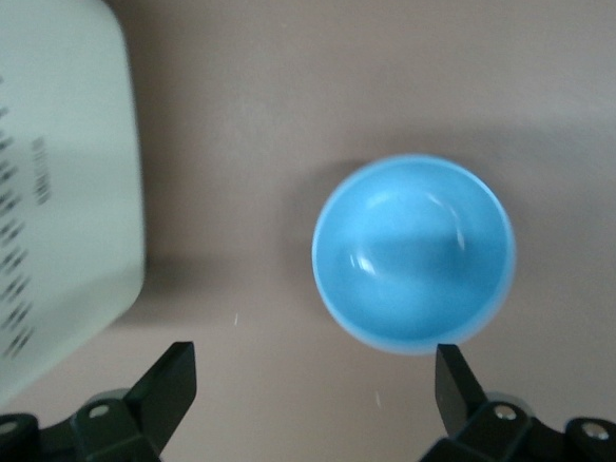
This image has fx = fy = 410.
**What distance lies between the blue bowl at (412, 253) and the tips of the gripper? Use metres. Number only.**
0.163

